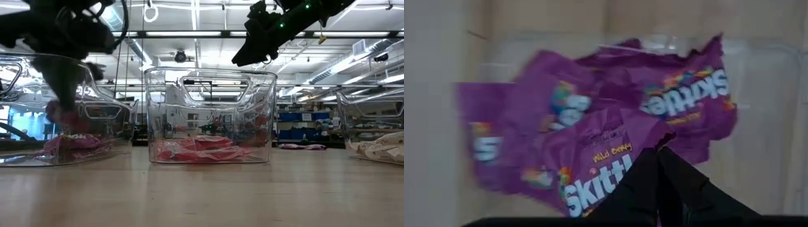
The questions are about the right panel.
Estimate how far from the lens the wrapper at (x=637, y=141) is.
It's 0.138 meters away.
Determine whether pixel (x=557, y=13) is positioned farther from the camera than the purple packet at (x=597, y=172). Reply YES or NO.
YES
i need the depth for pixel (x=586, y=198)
About 0.141 meters from the camera.
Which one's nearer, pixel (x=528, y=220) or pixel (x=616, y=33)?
Pixel (x=528, y=220) is in front.
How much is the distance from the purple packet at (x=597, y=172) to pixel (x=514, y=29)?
About 0.112 meters.
